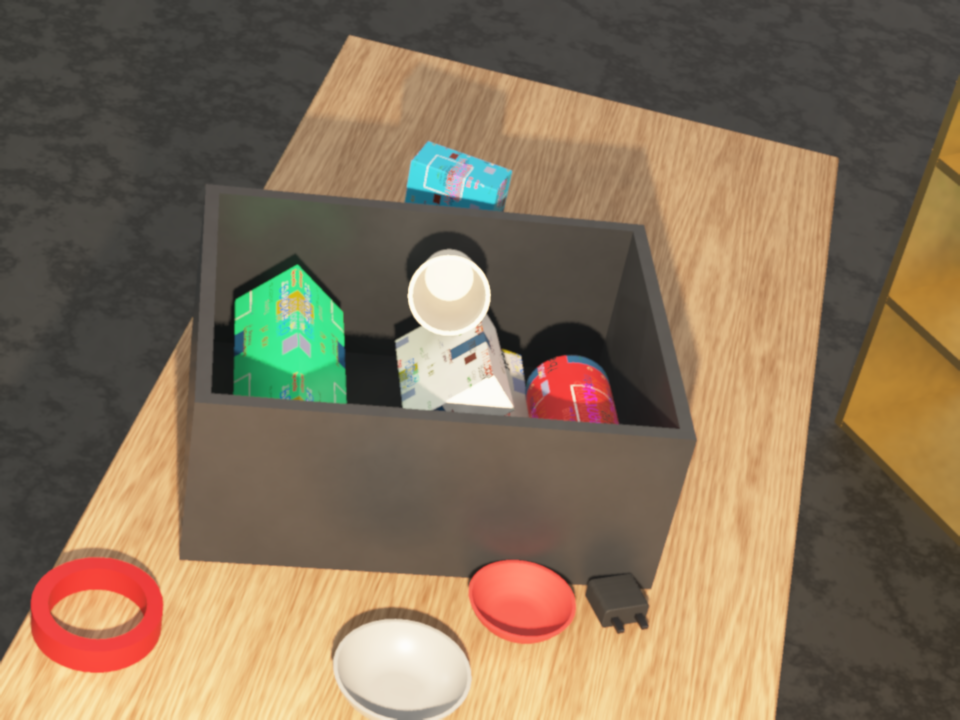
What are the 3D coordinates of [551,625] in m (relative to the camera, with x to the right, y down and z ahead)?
(0.059, 0.218, 1.637)

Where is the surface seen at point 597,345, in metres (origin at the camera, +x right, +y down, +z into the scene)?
(0.112, -0.014, 1.899)

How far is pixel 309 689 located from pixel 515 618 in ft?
0.63

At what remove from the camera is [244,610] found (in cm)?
160.4

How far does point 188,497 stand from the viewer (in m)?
1.59

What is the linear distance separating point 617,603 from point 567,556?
0.190ft

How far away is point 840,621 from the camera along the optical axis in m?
2.67

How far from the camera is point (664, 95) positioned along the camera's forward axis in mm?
3706

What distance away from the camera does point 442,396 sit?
1.62 metres

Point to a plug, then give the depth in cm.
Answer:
[617,602], 165.1 cm

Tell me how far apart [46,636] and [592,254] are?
0.62m

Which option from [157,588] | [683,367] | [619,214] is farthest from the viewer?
[619,214]

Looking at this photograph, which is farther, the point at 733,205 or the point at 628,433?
the point at 733,205

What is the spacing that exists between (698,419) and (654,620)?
0.28 meters

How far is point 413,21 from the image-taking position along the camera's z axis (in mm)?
3768

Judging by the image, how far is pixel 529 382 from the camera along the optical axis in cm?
172.6

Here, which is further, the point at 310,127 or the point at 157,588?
the point at 310,127

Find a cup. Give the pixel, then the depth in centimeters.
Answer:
[449,293], 178.8 centimeters

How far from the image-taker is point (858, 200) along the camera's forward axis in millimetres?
3528
